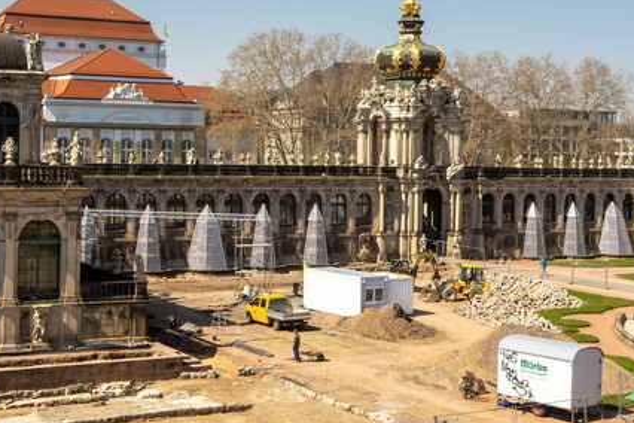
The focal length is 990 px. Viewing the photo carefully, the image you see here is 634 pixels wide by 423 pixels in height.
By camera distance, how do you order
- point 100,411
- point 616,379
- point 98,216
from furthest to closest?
point 98,216 > point 616,379 > point 100,411

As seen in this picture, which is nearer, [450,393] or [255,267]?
[450,393]

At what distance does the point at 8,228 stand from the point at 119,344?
290 inches

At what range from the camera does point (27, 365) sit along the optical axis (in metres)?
39.8

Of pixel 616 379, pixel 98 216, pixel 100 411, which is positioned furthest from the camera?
pixel 98 216

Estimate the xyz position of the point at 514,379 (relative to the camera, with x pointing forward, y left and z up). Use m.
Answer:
(39.61, -7.36, -6.35)

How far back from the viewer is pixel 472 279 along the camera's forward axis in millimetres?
72950

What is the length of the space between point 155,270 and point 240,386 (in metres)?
29.1

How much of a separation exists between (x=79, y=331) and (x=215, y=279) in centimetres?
2734

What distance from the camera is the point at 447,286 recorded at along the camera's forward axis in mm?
70238

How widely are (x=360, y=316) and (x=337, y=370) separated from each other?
10979mm

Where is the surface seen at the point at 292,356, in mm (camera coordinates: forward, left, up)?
(48430, 1248, -6980)

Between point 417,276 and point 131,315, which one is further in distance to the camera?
point 417,276

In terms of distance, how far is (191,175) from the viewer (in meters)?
74.7

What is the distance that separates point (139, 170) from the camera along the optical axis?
72541mm

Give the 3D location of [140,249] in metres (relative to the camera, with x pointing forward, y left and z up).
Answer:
(67.30, 12.07, -2.63)

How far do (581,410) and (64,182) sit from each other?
23223mm

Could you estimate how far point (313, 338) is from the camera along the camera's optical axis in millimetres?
53823

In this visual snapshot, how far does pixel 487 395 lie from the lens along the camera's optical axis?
4270 centimetres

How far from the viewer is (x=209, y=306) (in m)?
61.7

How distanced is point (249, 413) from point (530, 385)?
418 inches

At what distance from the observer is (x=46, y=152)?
45.8m

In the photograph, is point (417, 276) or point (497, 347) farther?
point (417, 276)
